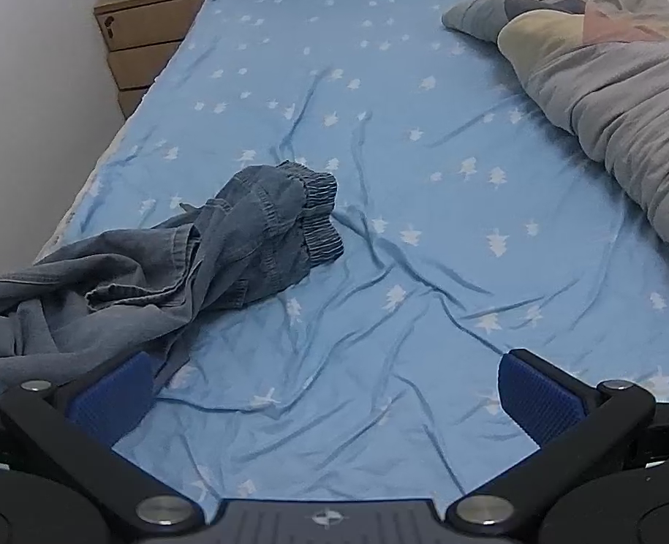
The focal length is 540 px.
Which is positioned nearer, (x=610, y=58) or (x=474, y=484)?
(x=474, y=484)

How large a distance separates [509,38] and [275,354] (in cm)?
63.1

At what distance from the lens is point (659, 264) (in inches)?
23.57

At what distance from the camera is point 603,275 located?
0.605 m

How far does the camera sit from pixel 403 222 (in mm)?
711

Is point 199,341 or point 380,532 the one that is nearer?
point 380,532

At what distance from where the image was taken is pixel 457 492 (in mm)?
475

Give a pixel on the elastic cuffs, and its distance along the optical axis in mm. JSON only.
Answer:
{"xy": [314, 209], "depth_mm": 655}

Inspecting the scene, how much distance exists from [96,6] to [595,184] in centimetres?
149.1

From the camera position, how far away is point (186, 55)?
1.149 m

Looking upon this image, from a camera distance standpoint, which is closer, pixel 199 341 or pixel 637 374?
pixel 637 374

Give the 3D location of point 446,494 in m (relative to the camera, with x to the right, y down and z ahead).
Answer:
(0.104, 0.210, 0.475)

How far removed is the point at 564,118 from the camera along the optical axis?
2.344 feet

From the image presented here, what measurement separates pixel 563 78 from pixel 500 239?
26.6cm

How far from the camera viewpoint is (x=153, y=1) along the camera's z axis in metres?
1.404

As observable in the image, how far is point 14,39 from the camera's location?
44.05 inches

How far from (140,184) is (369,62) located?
0.498m

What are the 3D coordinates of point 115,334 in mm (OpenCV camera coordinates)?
(-217, 65, 510)
